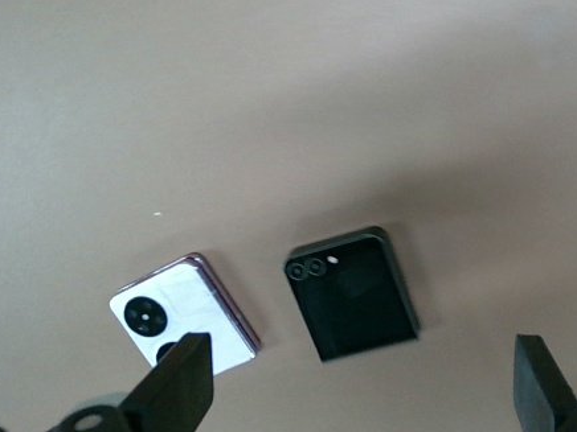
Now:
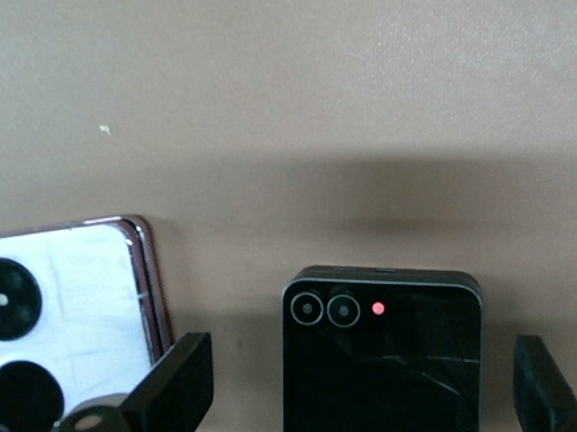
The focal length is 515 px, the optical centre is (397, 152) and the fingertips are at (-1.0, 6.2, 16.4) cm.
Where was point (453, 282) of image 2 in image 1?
[365, 235]
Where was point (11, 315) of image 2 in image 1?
[152, 322]
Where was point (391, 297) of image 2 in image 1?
[337, 252]
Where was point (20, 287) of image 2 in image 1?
[151, 308]
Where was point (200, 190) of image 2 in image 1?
[221, 229]
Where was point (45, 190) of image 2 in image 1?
[141, 255]
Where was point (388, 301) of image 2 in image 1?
[338, 254]
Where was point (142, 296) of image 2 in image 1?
[213, 293]
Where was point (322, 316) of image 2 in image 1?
[306, 273]
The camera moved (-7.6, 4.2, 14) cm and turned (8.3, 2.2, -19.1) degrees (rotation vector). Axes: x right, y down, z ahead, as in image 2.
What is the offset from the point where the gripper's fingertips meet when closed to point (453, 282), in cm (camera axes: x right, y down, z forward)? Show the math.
Match in image 1: (365, 235)
Lens distortion: small
Without the rotation = (365, 235) rotated by (-8.3, -2.2, 19.1) degrees = (305, 294)
Parallax in x = 305 - 453 = -148 px
Pixels from centre = 305 - 397 = -92 px
Depth = (focal length · move right - pixels from centre · move ahead) / parallax = (515 · (-7.6) - (-92) · 14) / (-148) = (-3914 - (-1288)) / (-148) = -2626 / (-148) = 17.7 cm
Right of the camera = (x - centre x) · depth / focal length = (453 - 397) · 17.7 / 515 = 1.9 cm
Down from the camera = (y - centre y) · depth / focal length = (282 - 152) · 17.7 / 515 = 4.5 cm
From the fingertips = (right, down, depth) - fingertips = (1.9, 4.5, 17.7) - (-1.0, 6.2, 16.4) = (2.9, -1.7, 1.3) cm
Between the fingers? maybe
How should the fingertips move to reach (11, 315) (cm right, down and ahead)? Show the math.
Match in image 1: (152, 322)
Lens distortion: small
Without the rotation = (152, 322) rotated by (-8.3, -2.2, 19.1) degrees = (56, 311)
Parallax in x = 56 - 11 = 45 px
Pixels from centre = 56 - 397 = -341 px
Depth = (focal length · move right - pixels from centre · move ahead) / parallax = (515 · (-7.6) - (-341) · 14) / 45 = (-3914 - (-4774)) / 45 = 860 / 45 = 19.1 cm
Right of the camera ≈ -14.5 cm
Down from the camera ≈ 6.1 cm
From the fingertips = (right, down, depth) - fingertips = (-14.5, 6.1, 19.1) - (-1.0, 6.2, 16.4) = (-13.5, -0.1, 2.7) cm
Between the fingers? no
